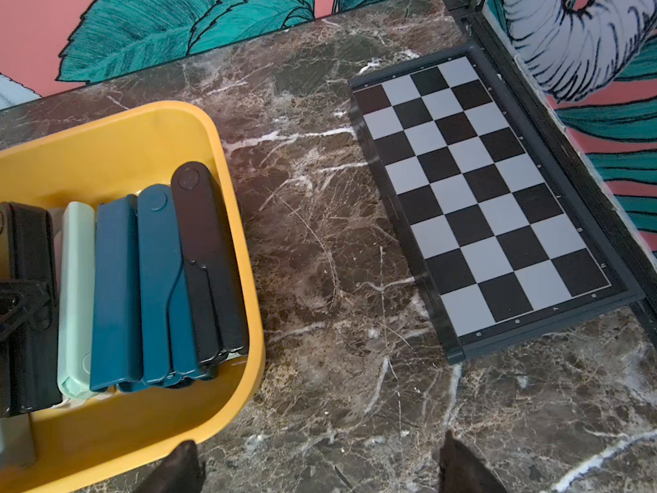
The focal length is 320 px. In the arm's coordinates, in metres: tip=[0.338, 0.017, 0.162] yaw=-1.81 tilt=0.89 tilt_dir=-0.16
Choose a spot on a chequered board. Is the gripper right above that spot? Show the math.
Chequered board: pixel (486, 197)
Where the gripper would land: (337, 437)
Gap right in the picture ≈ 0.122 m
Gap up in the picture ≈ 0.159 m
Picture right, in the arm's axes = (cos(yaw), sin(yaw)) = (cos(-1.81), sin(-1.81)) = (-0.237, -0.972)
Picture up, in the arm's axes = (-sin(yaw), cos(yaw)) = (0.972, -0.237)
Move = gap right × picture right + gap up × picture up = 0.122 × (-0.237, -0.972) + 0.159 × (0.972, -0.237) = (0.126, -0.156) m
Goal = tip + move = (0.338, 0.017) + (0.126, -0.156) = (0.464, -0.139) m
Length of the move = √(0.126² + (-0.156)²) = 0.201 m
Lined up (within 0.02 m)? 0.201 ≥ 0.02, so no
